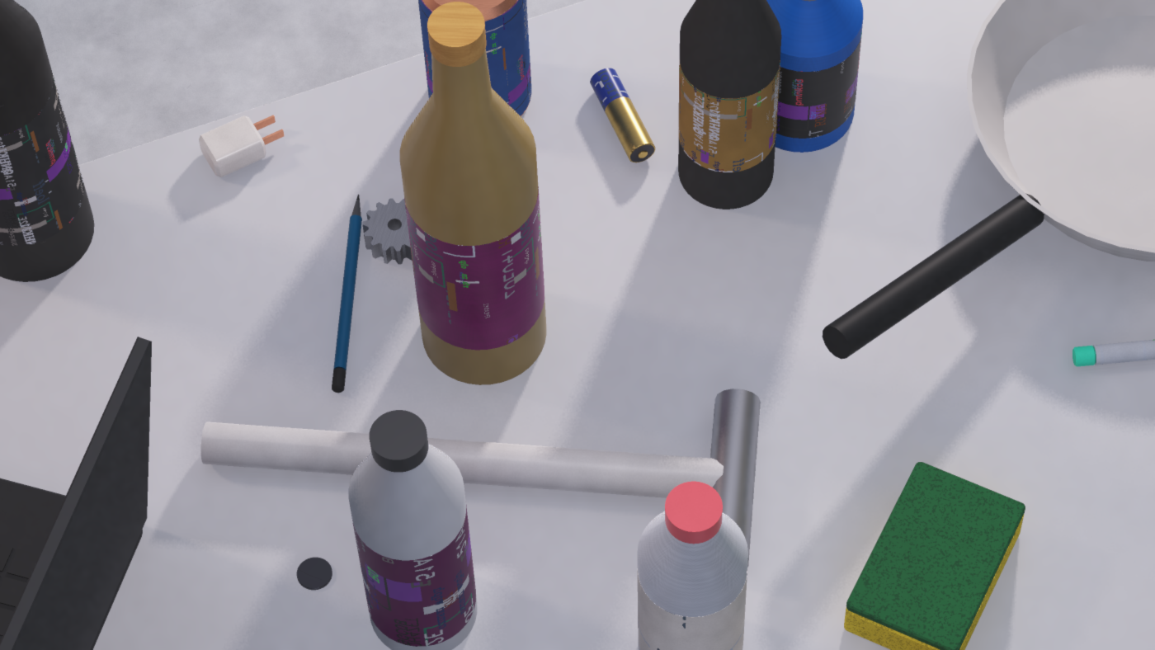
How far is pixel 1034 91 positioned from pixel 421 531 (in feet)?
1.819

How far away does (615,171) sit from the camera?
6.096 feet

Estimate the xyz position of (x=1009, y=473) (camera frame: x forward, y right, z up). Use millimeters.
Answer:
(1736, 254, -87)

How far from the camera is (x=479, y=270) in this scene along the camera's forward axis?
1.671 m

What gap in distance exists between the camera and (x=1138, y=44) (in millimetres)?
1898

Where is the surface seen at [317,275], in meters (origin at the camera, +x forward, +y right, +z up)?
(1.821, -0.160, 0.030)

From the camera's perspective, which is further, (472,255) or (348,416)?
(348,416)

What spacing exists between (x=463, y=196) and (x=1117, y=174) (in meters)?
0.461

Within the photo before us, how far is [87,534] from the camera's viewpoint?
1541 mm

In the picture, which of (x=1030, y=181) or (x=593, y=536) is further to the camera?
(x=1030, y=181)

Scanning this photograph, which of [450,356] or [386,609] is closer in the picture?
[386,609]

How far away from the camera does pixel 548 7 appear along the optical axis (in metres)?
2.989

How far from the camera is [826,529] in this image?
1719 millimetres

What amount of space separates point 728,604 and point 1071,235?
0.381 meters

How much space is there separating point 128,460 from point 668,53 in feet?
1.648

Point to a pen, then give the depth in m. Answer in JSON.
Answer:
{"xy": [347, 299], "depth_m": 1.802}

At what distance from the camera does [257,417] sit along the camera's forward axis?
1768mm

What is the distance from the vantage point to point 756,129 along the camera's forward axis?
5.833ft
